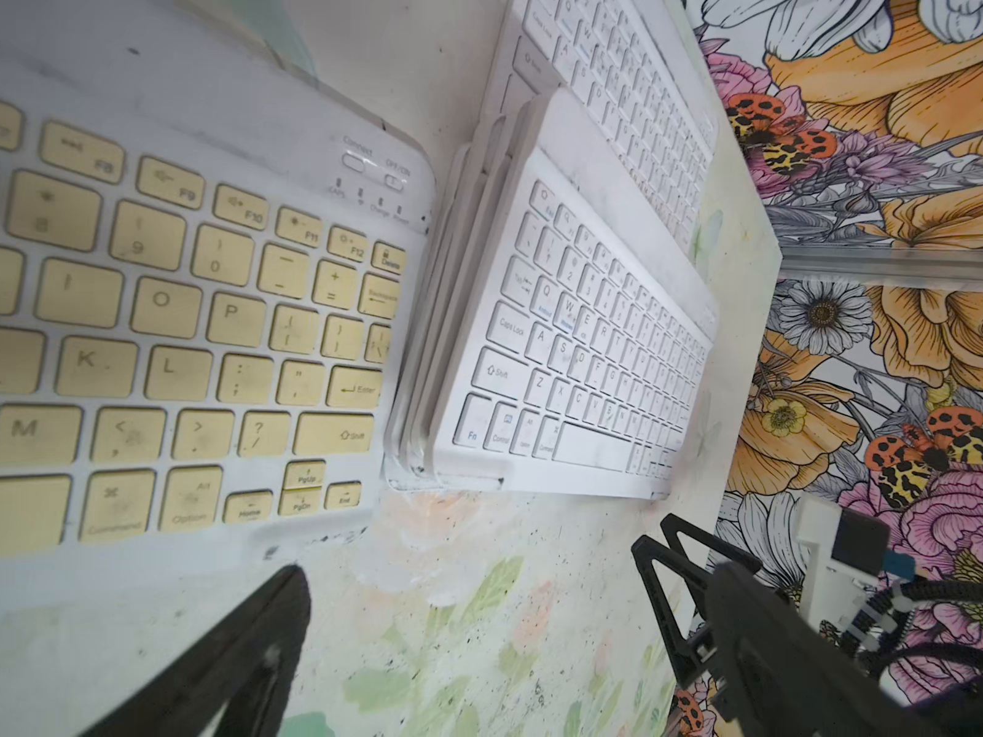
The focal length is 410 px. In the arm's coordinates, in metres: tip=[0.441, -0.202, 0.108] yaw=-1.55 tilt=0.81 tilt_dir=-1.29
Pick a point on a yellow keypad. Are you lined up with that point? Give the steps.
Yellow keypad: at (161, 319)
Going straight down, the gripper lands at: (338, 443)
Offset right in the picture ≈ -0.043 m
Offset up in the picture ≈ 0.052 m
Picture right, in the arm's axes = (cos(yaw), sin(yaw)) = (cos(-1.55), sin(-1.55)) = (0.021, -1.000)
Picture up, in the arm's axes = (-sin(yaw), cos(yaw)) = (1.000, 0.021)
Move = offset right × picture right + offset up × picture up = -0.043 × (0.021, -1.000) + 0.052 × (1.000, 0.021) = (0.051, 0.044) m
Target = tip + move = (0.441, -0.202) + (0.051, 0.044) = (0.492, -0.158) m
Length of the move = √(0.051² + 0.044²) = 0.067 m
Lined up (within 0.02 m)? 0.067 ≥ 0.02, so no
